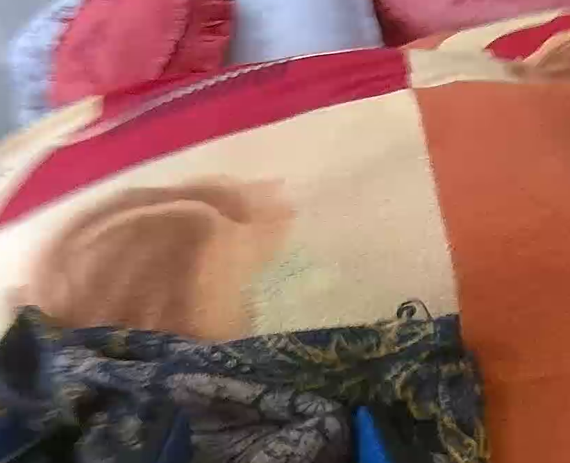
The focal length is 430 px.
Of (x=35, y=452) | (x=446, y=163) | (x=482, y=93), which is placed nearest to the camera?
(x=35, y=452)

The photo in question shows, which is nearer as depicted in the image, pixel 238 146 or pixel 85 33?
pixel 238 146

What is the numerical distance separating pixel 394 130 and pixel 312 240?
0.068 m

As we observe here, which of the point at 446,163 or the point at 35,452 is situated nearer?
the point at 35,452

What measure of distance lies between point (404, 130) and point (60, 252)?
165mm

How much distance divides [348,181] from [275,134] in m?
0.054

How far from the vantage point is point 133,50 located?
1.852 ft

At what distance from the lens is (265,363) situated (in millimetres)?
112

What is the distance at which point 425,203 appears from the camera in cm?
14.3

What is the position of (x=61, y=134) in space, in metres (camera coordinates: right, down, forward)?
(-0.216, -0.103, 0.371)

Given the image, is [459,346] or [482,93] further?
[482,93]

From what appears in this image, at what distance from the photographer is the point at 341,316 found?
12.3 cm

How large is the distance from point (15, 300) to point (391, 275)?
0.572 feet

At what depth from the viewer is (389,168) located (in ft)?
0.521

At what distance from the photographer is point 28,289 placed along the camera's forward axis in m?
0.177

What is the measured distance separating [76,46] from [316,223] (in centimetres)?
70.7

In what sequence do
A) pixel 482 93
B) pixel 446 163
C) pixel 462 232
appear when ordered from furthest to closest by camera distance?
pixel 482 93, pixel 446 163, pixel 462 232

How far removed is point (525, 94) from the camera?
0.176m

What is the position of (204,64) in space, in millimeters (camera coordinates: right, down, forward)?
(-106, -229, 542)

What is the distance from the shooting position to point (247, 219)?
0.508 ft

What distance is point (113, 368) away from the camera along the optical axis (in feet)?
0.392

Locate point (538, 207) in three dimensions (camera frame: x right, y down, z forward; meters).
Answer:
(0.090, -0.012, 0.134)

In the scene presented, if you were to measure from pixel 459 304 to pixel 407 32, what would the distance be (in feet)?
2.022
